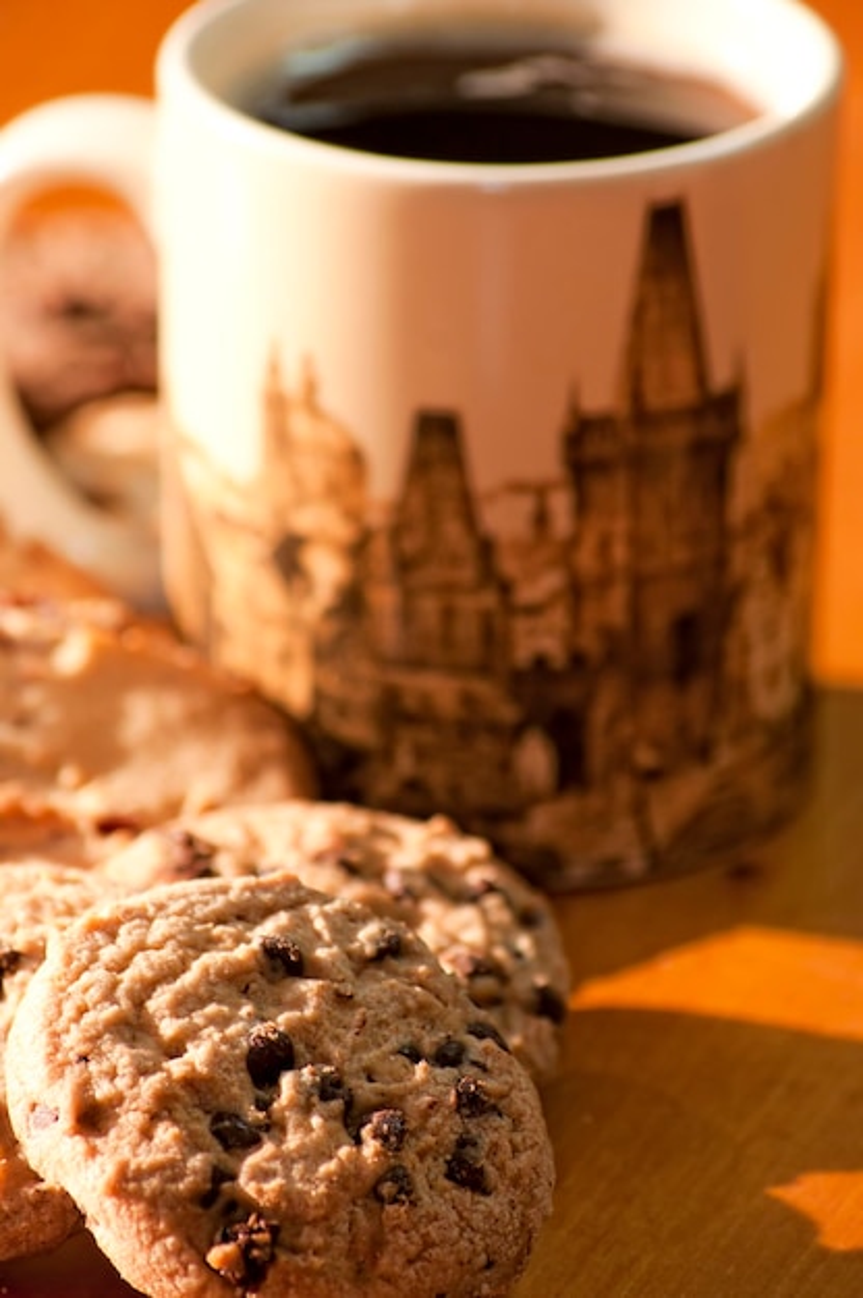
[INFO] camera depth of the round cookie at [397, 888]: 43.8 cm
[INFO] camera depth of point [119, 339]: 55.8 cm
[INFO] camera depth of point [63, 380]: 55.3 cm
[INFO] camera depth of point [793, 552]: 48.0 cm
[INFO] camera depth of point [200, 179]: 46.2 cm
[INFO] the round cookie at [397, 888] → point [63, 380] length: 14.4 cm
